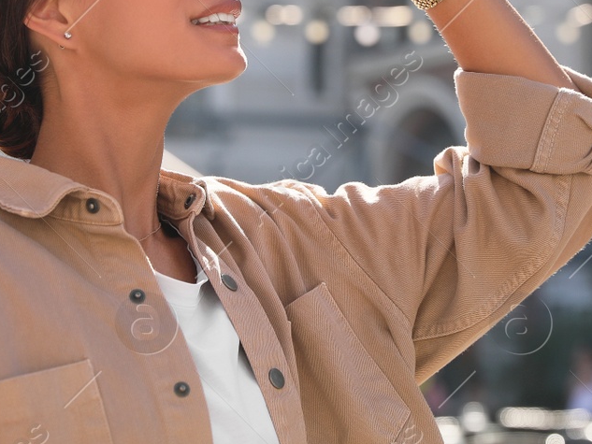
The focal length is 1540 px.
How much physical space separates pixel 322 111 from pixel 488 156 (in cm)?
2248

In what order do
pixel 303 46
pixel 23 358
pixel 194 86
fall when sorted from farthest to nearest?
1. pixel 303 46
2. pixel 194 86
3. pixel 23 358

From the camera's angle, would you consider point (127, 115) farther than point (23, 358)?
Yes

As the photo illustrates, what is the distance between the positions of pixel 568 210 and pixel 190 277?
17.6 inches

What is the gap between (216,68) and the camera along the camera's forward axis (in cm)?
160

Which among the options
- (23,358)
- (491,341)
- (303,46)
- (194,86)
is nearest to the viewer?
(23,358)

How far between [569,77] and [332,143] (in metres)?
21.8

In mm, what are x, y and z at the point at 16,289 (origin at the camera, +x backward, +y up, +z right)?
(-1431, -61, -257)

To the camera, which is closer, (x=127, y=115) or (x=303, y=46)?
(x=127, y=115)

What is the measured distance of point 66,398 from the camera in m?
1.40

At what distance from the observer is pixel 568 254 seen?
5.91 feet

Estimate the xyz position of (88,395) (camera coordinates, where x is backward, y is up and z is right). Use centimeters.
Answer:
(-141, -16, -19)

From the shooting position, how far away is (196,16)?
161 centimetres

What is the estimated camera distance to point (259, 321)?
5.27 ft

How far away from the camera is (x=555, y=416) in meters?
13.2

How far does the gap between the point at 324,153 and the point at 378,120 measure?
1524 mm

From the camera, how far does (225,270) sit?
64.7 inches

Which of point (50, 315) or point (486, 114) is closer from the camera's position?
point (50, 315)

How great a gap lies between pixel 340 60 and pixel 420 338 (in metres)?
22.4

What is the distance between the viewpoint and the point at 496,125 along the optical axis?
179 centimetres

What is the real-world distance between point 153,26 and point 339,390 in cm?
43

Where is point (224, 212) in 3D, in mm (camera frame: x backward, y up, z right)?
(-1749, 11, -80)

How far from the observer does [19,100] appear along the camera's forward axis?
177cm
